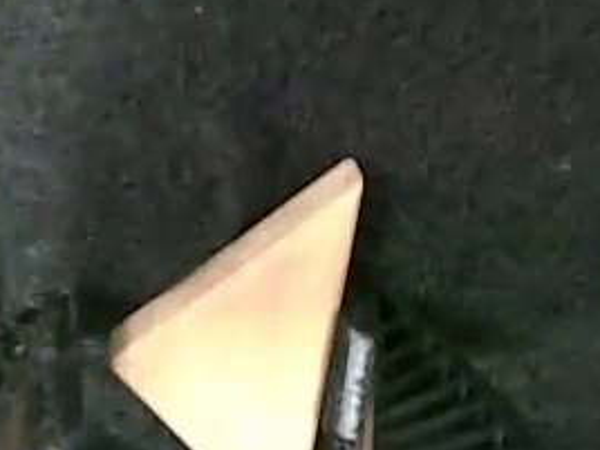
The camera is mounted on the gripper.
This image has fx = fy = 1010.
How far back from the lens is the pale wooden triangle at (254, 327)? Answer: About 11.5cm.
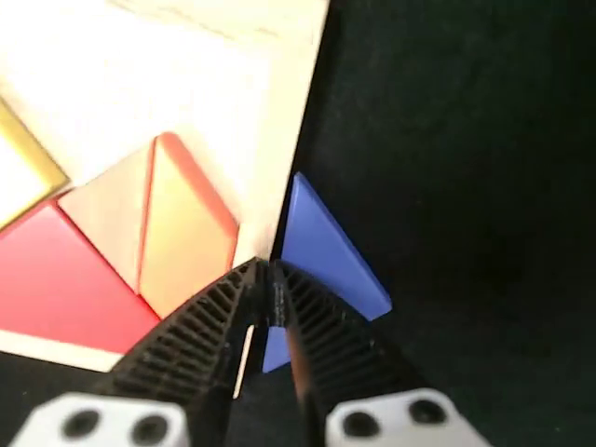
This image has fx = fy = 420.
How far back from the lens is the dark blue triangle at (321, 252)? Answer: About 12.1cm.
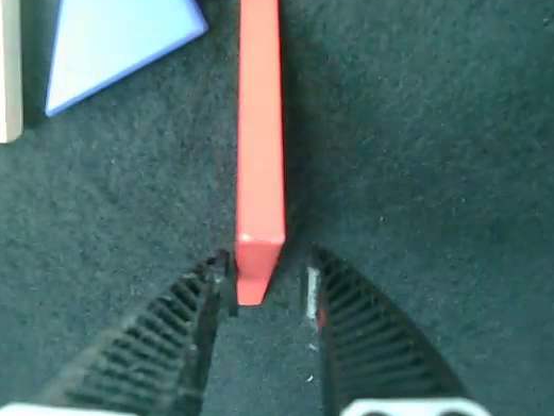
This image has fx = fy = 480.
How far back from the lens is the blue-purple triangle at (113, 16)? Answer: About 11.4cm.
